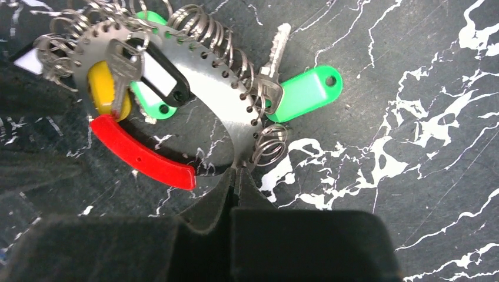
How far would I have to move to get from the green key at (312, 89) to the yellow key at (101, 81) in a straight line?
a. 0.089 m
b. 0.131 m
b
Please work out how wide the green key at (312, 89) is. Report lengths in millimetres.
22 mm
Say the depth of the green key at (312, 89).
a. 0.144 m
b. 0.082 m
a
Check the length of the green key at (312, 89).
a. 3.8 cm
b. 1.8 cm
a
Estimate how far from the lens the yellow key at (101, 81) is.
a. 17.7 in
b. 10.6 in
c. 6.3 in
c
